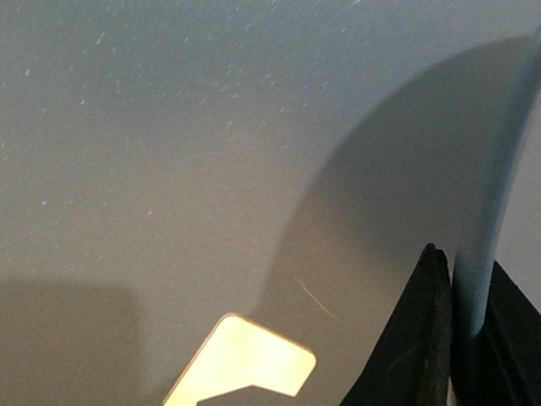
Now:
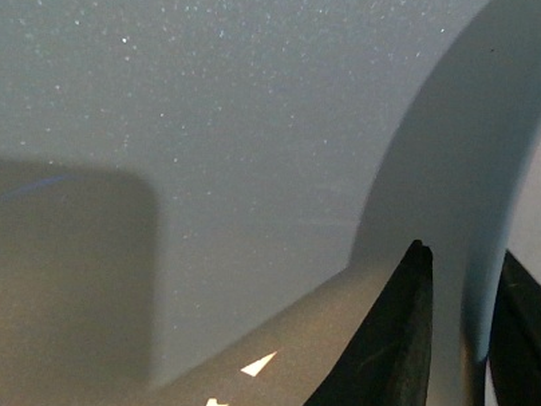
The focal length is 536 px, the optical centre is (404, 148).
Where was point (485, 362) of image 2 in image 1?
on the gripper
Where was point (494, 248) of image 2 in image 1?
on the gripper
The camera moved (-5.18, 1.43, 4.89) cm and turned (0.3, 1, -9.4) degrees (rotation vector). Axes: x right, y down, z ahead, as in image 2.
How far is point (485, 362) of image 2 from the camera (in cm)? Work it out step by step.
Match in image 1: it moves with the camera, so can't triangulate
Depth ≈ 9.3 cm
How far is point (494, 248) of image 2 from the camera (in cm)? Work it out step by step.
Match in image 1: it moves with the camera, so can't triangulate
Depth ≈ 10.5 cm
